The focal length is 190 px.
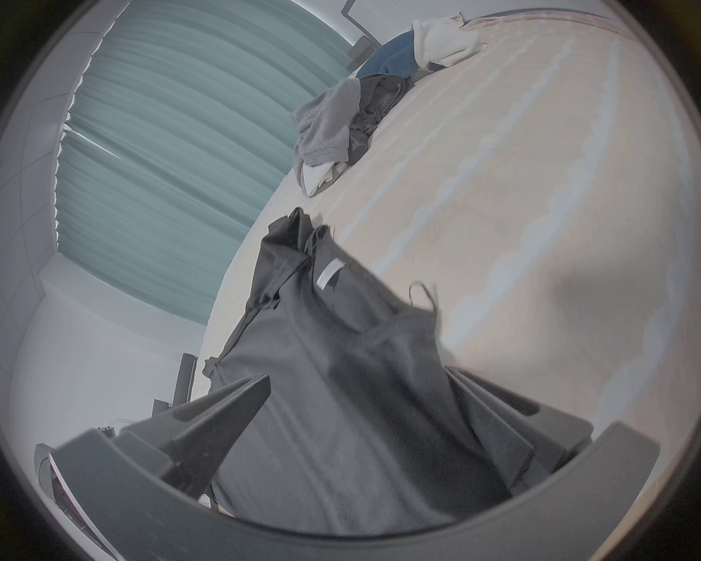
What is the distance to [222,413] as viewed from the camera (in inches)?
2.09

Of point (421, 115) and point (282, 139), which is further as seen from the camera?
point (282, 139)

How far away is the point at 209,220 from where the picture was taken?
1361 mm

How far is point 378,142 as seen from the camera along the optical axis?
0.260 metres

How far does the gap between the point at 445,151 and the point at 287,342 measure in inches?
9.95

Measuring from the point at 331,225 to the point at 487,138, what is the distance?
0.199m

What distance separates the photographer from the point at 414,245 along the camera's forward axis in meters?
0.133

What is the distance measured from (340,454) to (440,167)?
0.776 feet

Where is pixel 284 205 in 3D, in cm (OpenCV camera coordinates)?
(-22.1, -25.2, 58.5)

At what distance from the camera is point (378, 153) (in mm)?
241

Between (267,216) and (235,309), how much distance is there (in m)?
0.504

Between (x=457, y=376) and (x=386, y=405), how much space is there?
4.3 centimetres

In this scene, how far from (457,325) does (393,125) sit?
320mm

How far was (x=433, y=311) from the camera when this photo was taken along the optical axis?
0.338ft

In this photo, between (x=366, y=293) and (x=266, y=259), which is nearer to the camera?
(x=366, y=293)

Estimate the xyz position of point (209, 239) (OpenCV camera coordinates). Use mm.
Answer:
(-1296, -383, 1468)

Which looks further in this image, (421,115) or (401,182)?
(421,115)

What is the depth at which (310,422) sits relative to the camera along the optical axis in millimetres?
129

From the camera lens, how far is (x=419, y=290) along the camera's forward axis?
11.6 centimetres

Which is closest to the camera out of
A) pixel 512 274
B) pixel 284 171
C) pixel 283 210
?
pixel 512 274

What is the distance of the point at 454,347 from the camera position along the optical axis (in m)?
0.086

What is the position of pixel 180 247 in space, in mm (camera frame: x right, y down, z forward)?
(-1629, -323, 1421)

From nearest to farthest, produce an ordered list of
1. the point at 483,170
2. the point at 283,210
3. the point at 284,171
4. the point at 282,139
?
1. the point at 483,170
2. the point at 283,210
3. the point at 282,139
4. the point at 284,171
